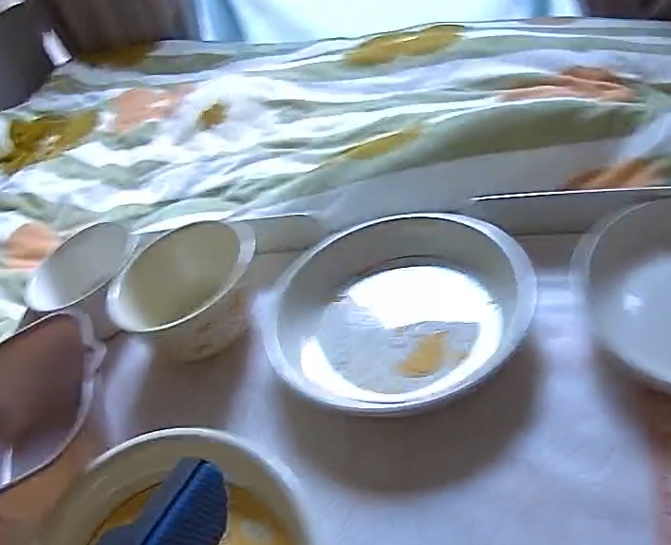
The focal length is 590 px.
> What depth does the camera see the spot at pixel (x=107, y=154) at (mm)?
Roughly 1171 millimetres.
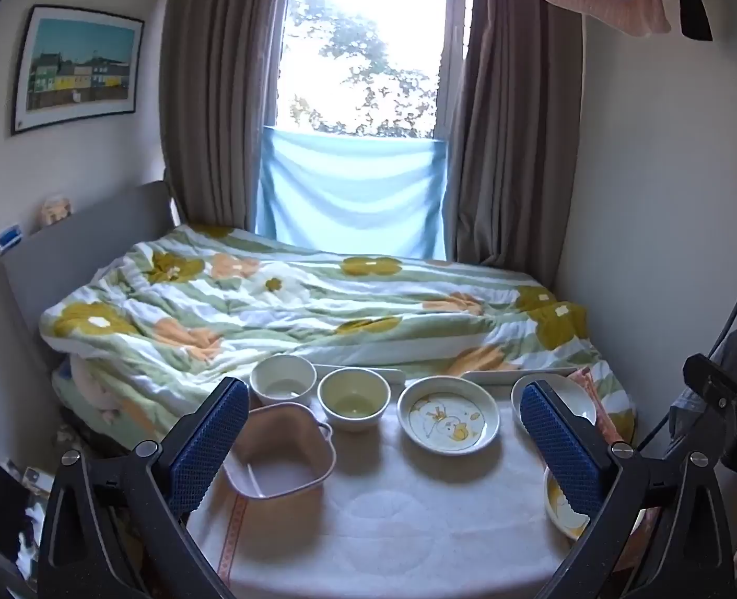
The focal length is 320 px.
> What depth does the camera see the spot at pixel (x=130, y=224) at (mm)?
Roughly 1127 millimetres.
